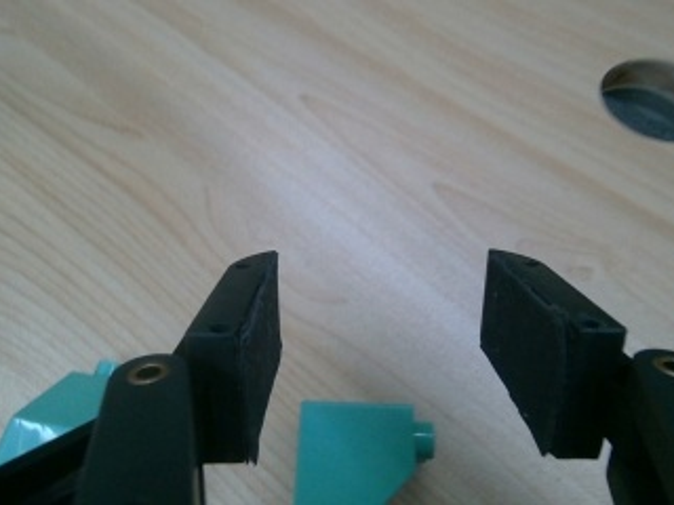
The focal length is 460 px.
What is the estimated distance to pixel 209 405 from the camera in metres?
0.072

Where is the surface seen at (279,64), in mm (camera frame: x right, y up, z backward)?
(-28, 91, -220)

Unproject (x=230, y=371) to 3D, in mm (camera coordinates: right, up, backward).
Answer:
(-16, -18, -71)

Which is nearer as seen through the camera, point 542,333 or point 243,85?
point 542,333

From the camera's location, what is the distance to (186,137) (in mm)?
202

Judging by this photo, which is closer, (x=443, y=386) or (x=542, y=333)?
(x=542, y=333)

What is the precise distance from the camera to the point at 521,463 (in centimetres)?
13.5

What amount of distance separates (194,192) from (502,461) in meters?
0.148

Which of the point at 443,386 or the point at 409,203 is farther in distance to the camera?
the point at 409,203

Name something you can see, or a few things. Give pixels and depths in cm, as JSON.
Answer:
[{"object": "teal brick", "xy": [361, 451], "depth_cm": 10.9}]

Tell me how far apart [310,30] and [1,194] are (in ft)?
0.524

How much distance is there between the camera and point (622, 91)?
21.1 centimetres

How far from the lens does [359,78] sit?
0.212m

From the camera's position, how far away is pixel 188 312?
0.164 metres

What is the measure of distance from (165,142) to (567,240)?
0.170 m

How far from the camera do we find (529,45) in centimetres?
21.7

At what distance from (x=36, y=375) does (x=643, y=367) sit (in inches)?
6.88

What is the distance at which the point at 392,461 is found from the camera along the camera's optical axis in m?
0.108
